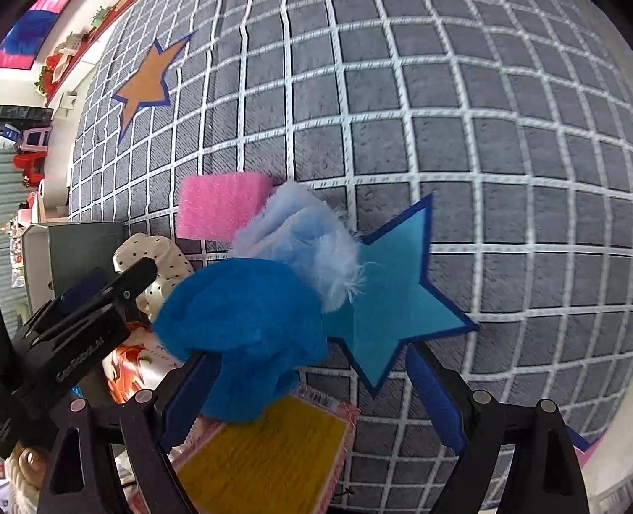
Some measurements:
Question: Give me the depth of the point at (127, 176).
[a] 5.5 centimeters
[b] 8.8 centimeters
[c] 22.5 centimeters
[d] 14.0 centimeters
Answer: c

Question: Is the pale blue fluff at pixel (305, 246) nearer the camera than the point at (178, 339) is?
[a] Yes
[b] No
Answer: b

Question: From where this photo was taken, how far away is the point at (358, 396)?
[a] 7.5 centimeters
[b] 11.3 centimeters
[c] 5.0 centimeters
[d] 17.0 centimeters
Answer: d

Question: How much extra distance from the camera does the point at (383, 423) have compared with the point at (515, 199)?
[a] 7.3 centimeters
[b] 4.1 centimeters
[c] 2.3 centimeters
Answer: b

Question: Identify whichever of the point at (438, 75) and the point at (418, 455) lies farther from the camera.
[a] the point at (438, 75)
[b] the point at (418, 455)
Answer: b

